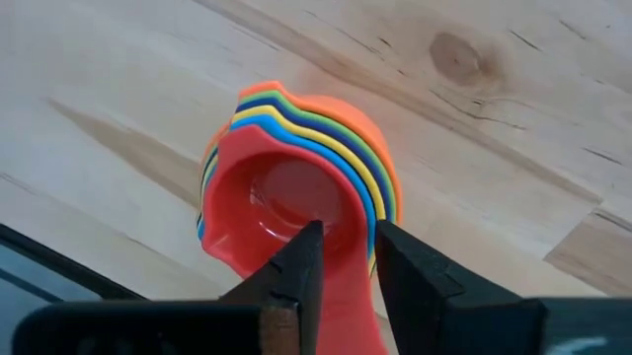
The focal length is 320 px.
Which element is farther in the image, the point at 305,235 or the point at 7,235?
the point at 7,235

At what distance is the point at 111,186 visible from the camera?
0.21 metres

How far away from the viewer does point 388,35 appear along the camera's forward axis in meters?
0.15

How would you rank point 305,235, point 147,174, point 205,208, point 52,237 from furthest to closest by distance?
1. point 52,237
2. point 147,174
3. point 205,208
4. point 305,235

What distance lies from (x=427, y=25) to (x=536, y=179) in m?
0.10

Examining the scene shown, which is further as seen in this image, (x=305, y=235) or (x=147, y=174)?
(x=147, y=174)

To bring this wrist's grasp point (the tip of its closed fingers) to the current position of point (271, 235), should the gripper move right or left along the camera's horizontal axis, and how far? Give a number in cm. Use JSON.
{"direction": "left", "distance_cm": 3.2}

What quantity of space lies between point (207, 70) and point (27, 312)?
0.30 meters

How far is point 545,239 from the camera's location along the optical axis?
0.570 feet

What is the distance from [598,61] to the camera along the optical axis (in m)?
0.14

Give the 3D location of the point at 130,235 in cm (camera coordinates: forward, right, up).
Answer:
(22.7, -13.7, -4.1)

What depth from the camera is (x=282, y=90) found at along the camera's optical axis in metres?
0.12

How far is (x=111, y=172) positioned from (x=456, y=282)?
0.22 m

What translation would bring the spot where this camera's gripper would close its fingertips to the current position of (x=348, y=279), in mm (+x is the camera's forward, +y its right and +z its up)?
(14, -1, -20)

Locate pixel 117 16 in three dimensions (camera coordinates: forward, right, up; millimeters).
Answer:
(169, -110, 87)

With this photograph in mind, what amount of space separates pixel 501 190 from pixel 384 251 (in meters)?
0.11

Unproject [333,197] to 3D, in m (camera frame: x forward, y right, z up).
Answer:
(0.131, 0.005, -0.008)

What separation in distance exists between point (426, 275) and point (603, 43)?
0.14 meters

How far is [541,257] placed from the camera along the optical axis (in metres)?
0.18

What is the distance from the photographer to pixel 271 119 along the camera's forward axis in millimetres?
108

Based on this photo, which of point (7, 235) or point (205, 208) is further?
point (7, 235)

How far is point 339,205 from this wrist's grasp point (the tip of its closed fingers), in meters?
0.02

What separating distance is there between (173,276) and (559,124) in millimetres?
258

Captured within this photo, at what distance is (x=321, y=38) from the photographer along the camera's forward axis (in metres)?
0.16

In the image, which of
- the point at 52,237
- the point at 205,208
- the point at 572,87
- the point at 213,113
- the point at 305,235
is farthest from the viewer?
the point at 52,237

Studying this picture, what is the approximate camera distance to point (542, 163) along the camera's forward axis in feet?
0.52

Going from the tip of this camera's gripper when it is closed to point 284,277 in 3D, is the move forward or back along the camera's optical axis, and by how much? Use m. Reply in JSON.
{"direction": "back", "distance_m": 0.043}
